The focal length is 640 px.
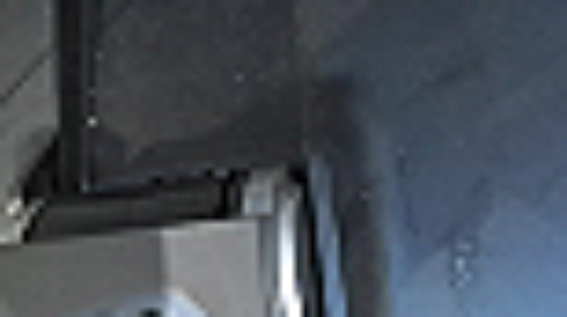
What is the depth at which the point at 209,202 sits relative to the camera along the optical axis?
34.3cm

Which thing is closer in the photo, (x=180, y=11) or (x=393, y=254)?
(x=393, y=254)

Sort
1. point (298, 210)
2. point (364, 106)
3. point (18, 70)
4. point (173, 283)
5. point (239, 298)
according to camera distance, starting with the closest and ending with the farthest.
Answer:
point (173, 283) < point (239, 298) < point (298, 210) < point (364, 106) < point (18, 70)

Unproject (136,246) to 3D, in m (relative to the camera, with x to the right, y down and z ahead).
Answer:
(-0.052, 0.031, 0.222)

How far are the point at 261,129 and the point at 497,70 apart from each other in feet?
0.506

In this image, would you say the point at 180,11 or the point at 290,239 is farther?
the point at 180,11

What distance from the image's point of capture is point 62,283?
17.5 cm

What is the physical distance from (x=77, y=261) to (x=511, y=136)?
287mm

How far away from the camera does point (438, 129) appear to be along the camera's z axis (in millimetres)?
404

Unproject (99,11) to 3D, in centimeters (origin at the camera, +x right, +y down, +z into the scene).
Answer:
(-15.1, -12.0, 52.1)

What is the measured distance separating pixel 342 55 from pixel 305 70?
0.99 inches

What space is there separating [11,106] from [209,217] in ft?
0.778

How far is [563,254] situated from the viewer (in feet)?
1.231

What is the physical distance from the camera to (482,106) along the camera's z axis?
0.400m

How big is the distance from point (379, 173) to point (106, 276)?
0.238 meters

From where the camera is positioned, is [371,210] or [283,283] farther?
[371,210]

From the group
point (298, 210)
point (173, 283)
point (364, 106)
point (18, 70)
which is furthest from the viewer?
point (18, 70)

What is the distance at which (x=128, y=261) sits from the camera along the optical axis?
215 mm

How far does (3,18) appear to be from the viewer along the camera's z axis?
1.640 ft

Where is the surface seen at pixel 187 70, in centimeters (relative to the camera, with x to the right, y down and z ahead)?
(-7.3, -6.6, 48.4)

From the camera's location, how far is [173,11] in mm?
502

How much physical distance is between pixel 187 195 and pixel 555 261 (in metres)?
0.209

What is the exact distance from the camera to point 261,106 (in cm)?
46.0
